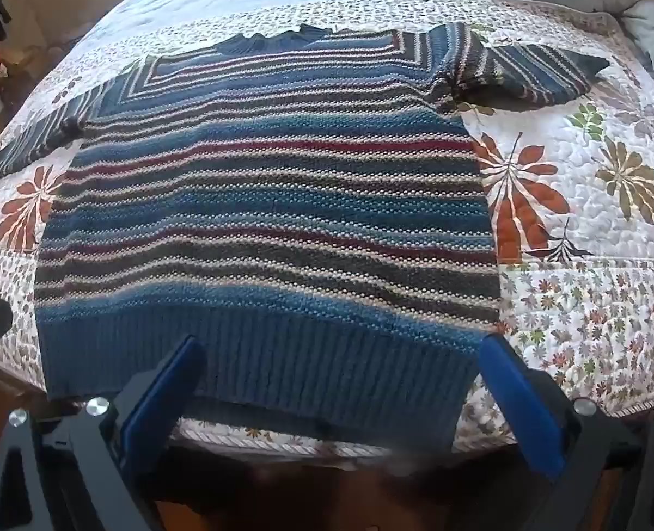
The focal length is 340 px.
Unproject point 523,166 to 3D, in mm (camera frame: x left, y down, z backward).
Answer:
(-196, -97, -282)

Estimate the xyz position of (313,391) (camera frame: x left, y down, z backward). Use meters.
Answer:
(0.010, 0.089, -0.224)

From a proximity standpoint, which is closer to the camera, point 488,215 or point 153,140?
point 488,215

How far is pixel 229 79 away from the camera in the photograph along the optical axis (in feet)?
1.26

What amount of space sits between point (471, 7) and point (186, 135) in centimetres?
58.9

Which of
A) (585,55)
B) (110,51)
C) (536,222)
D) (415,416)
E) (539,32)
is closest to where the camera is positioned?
(415,416)

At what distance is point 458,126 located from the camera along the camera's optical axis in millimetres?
294

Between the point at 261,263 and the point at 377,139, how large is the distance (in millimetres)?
163

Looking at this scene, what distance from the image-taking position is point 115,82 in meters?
0.43

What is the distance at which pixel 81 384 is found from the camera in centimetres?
23.4

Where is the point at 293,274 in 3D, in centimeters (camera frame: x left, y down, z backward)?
(2.6, 0.7, -26.1)

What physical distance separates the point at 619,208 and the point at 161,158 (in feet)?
1.67

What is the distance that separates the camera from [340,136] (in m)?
0.31

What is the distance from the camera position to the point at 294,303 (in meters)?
0.25

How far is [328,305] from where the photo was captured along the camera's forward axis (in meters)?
0.25

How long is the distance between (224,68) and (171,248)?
0.30 m

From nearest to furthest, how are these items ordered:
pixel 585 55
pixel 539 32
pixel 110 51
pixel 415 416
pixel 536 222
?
pixel 415 416 → pixel 536 222 → pixel 585 55 → pixel 539 32 → pixel 110 51

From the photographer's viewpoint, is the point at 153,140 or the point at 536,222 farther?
the point at 153,140

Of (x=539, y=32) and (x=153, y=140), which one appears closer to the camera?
(x=153, y=140)

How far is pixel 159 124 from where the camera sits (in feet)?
1.17

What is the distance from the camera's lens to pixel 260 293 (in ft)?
0.83

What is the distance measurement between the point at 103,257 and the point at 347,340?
25.1 cm

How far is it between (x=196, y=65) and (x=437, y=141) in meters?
0.39
